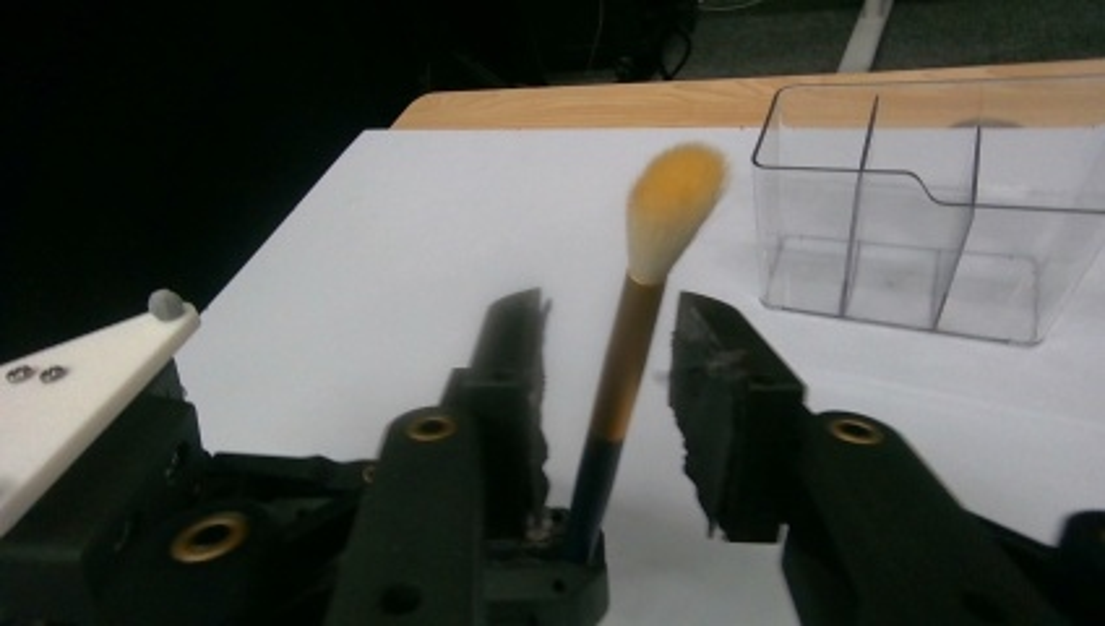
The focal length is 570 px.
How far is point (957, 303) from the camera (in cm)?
25.9
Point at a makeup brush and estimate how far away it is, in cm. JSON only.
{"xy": [676, 189], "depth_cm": 7.3}
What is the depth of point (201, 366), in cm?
44.2
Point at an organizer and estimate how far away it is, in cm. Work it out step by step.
Pixel: (884, 155)
Edge pixels: (929, 84), (929, 329)
Size in the image = 329 - 84 = 245 px
Actual size ≈ 11.4 cm
Distance from the camera = focal length * actual size / size in the image = 570 * 11.4 / 245 = 26.5 cm
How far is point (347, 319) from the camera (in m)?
0.423
